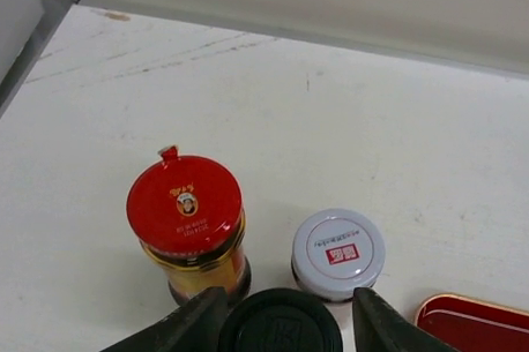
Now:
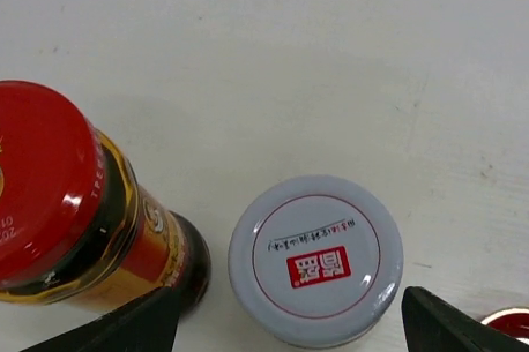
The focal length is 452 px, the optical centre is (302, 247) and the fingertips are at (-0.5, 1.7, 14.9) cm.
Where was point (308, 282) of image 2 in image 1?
[337, 261]
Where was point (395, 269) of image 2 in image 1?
[381, 258]
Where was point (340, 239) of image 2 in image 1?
[352, 240]
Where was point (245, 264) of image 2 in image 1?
[303, 252]
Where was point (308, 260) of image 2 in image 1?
[337, 250]
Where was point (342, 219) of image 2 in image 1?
[352, 230]
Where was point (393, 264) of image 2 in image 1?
[380, 255]
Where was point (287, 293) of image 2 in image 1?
[326, 267]
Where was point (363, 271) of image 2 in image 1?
[365, 257]
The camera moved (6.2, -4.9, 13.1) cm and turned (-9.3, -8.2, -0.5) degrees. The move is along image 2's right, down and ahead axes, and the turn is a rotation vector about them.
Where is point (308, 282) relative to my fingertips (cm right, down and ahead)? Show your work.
Match in image 1: (337, 261)
Lens distortion: small
Corrected for the turn = (337, 261) rotated by (9.3, 8.2, 0.5) degrees = (404, 187)
Parallax in x = 404 - 308 = 96 px
Pixels from centre = 404 - 302 = 102 px
Depth = (focal length · move right - pixels from centre · move ahead) / parallax = (452 · 6.2 - 102 · 13.1) / 96 = (2802.4 - 1336.2) / 96 = 1466.2 / 96 = 15.3 cm
Right of the camera = (x - centre x) · depth / focal length = (308 - 302) · 15.3 / 452 = 0.2 cm
Down from the camera = (y - centre y) · depth / focal length = (282 - 247) · 15.3 / 452 = 1.2 cm
Offset = (right, down, depth) - fingertips = (0.2, 1.2, 15.3) - (-0.5, 1.7, 14.9) = (0.7, -0.5, 0.4) cm
Between the fingers? maybe
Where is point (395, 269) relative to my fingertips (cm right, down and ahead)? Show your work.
Match in image 1: (381, 258)
Lens distortion: small
Corrected for the turn = (381, 258) rotated by (9.3, 8.2, 0.5) degrees = (451, 184)
Parallax in y = 184 - 269 = -85 px
Pixels from centre = 184 - 247 = -63 px
Depth = (focal length · move down - pixels from centre · move ahead) / parallax = (452 · (-4.9) - (-63) · 13.1) / (-85) = (-2214.8 - (-825.3)) / (-85) = -1389.5 / (-85) = 16.3 cm
Right of the camera = (x - centre x) · depth / focal length = (395 - 302) · 16.3 / 452 = 3.4 cm
Down from the camera = (y - centre y) · depth / focal length = (269 - 247) · 16.3 / 452 = 0.8 cm
Offset = (right, down, depth) - fingertips = (3.4, 0.8, 16.3) - (-0.5, 1.7, 14.9) = (3.9, -0.9, 1.4) cm
Between the fingers? maybe
